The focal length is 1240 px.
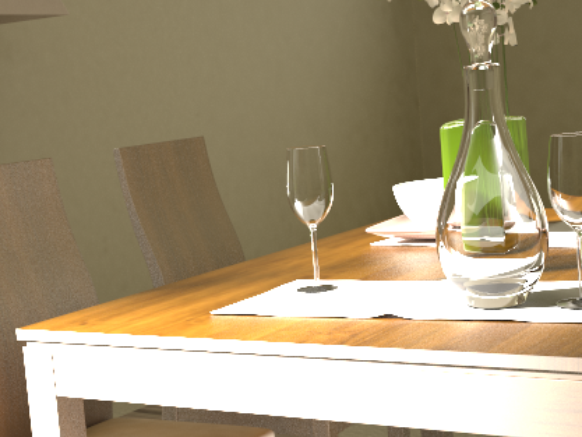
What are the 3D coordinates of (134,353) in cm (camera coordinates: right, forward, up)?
(-23, 177, -20)

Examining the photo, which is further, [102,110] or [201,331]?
[102,110]

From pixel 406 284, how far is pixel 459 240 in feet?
1.02

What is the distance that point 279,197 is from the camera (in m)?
6.64

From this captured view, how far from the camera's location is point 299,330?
1.71m

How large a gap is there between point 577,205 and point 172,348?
23.0 inches

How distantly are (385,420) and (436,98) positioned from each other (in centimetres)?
661

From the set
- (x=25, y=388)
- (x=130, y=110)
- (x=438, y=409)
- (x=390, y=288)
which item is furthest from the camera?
(x=130, y=110)

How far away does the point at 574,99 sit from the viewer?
299 inches

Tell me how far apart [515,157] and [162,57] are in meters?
4.22

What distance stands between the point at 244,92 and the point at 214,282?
425cm

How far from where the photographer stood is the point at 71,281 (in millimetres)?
2506

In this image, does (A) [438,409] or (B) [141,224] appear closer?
(A) [438,409]

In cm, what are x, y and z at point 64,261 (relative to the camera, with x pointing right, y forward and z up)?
(-46, 251, -9)

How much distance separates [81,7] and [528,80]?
339 cm

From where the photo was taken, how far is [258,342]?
65.0 inches

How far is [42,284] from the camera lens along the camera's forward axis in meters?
2.44

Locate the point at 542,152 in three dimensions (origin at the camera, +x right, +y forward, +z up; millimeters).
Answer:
(1551, 7734, 405)

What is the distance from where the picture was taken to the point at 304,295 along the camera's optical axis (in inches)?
77.1

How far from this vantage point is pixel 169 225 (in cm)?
285

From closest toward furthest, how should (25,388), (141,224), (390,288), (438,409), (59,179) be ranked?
(438,409) → (390,288) → (25,388) → (141,224) → (59,179)

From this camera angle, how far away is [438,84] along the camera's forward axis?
8031 mm

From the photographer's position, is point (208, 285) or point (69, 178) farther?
point (69, 178)
